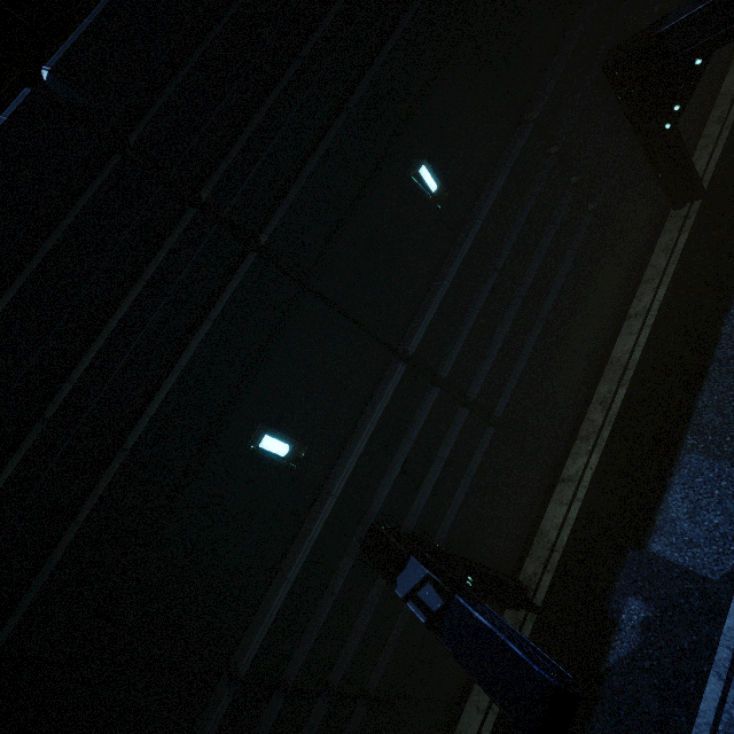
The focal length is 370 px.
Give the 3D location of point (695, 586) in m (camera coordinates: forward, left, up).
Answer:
(6.71, -6.01, -4.02)

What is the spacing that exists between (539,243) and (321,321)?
5760mm

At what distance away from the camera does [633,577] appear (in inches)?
292

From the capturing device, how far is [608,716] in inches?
264

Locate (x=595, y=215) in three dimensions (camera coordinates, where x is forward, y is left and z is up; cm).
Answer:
(938, -585, 389)

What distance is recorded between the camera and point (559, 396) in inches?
372

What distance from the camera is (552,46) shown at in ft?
26.9

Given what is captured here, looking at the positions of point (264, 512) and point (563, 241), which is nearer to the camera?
point (264, 512)

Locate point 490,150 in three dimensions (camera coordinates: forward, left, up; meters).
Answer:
(7.59, -2.55, 4.47)

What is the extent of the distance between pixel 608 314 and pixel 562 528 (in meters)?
5.87

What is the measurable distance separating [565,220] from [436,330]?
4619mm

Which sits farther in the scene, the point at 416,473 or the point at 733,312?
the point at 733,312

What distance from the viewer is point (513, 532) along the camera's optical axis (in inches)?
356

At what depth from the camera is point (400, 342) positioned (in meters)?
7.18

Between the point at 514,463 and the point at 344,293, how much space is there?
5.91 meters

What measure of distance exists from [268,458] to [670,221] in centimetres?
1306

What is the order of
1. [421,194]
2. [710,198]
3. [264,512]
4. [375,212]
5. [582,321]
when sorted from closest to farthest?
[264,512] → [375,212] → [421,194] → [582,321] → [710,198]

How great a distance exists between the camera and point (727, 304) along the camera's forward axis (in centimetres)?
866

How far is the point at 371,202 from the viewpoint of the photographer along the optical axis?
637 cm

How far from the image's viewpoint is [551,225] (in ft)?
28.1

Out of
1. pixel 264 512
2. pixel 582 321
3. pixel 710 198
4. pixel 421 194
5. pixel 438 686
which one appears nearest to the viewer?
pixel 264 512

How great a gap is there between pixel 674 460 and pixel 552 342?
11.5 ft

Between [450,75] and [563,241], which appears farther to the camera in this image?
[563,241]
